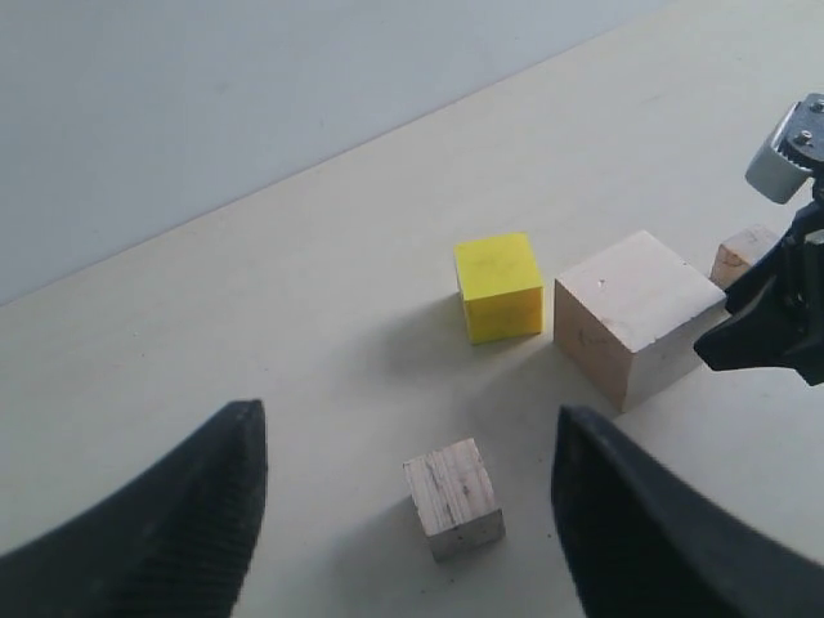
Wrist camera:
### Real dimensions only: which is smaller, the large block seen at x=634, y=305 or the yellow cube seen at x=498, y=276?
the yellow cube

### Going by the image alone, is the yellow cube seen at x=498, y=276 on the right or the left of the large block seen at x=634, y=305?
left

